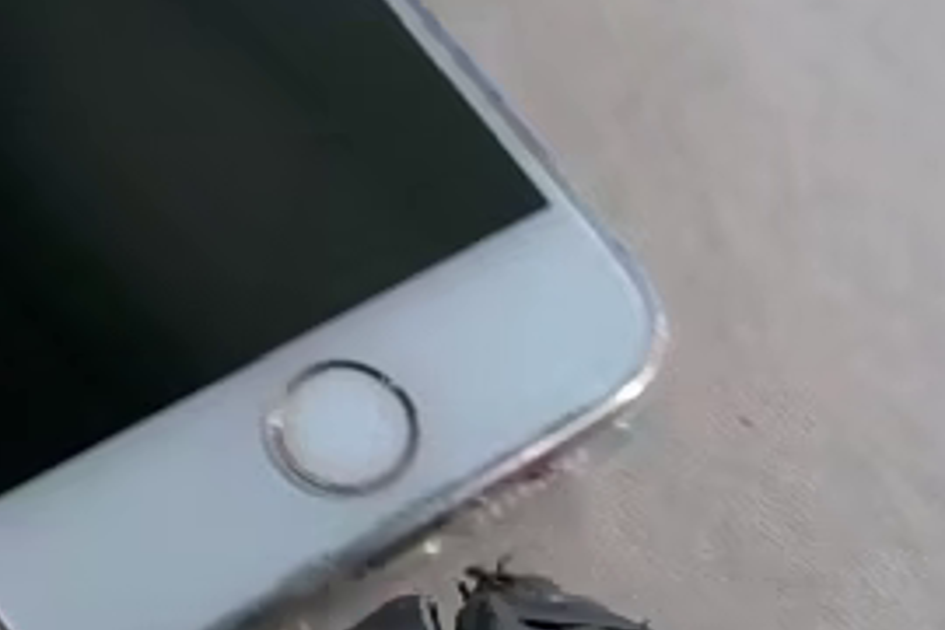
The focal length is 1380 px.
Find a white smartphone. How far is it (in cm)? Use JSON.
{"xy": [194, 281], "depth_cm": 10.6}
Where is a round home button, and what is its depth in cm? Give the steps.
Location: (341, 428)
Edges: (286, 392), (405, 471)
Size in the image = sqrt((405 - 286)^2 + (471 - 392)^2) = 143 px
Actual size: about 1.1 cm
Distance from the camera = focal length * actual size / size in the image = 1380 * 1.1 / 143 = 10.6 cm
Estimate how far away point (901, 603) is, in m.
0.119
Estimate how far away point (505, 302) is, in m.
0.114
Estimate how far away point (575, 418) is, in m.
0.113
